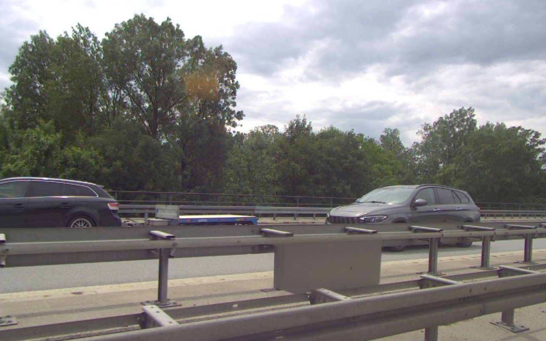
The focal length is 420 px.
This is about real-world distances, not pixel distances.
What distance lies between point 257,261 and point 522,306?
134 inches

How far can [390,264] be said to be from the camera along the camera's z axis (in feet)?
20.2

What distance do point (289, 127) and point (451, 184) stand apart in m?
27.8

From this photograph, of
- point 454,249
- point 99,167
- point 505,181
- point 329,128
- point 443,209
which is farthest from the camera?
point 505,181

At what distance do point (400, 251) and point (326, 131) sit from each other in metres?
36.7

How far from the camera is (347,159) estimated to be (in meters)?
39.8

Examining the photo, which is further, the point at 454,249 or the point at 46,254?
the point at 454,249

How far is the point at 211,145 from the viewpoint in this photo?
1540 inches

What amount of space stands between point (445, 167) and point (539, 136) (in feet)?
65.0

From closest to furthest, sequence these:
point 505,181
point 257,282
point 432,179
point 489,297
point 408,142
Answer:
point 489,297 < point 257,282 < point 505,181 < point 432,179 < point 408,142

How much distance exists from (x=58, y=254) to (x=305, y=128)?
39448 millimetres

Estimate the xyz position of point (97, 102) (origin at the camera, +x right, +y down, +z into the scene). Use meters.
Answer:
(-22.33, -8.28, 52.04)

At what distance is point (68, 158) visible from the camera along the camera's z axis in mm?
26837

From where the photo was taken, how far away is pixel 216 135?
36.9m

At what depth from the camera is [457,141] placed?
229 feet

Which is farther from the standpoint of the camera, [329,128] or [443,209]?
[329,128]

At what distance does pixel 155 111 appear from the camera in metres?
39.0

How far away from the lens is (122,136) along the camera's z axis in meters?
31.2

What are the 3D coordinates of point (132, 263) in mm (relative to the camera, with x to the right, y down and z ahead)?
(-1980, 1258, 5734)

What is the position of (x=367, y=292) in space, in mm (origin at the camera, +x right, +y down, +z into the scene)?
(634, 799, 2904)

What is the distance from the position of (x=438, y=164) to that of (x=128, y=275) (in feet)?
201

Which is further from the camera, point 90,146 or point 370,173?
point 370,173

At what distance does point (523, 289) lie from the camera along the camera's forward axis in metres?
4.22
